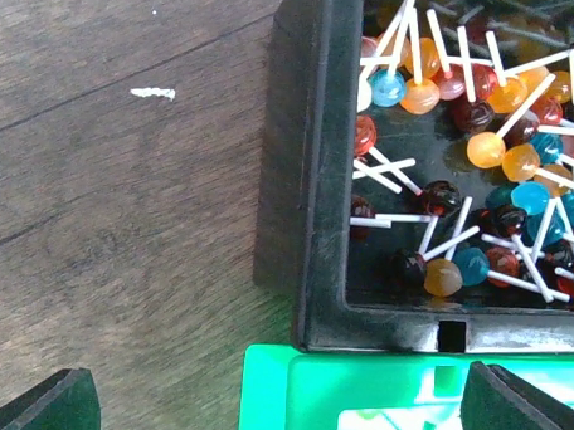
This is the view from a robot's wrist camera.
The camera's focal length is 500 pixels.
Say which is nearer to the lens: the black bin seen at [317, 164] or the spot at [63, 177]. black bin seen at [317, 164]
What's the depth to the spot at [271, 39], in cm? Number only. 18.5
the depth at the spot at [487, 116], in cm? Number only. 19.4
Between the black bin seen at [317, 164] and the spot at [487, 116], how far is it, in cm? Number only. 12.1
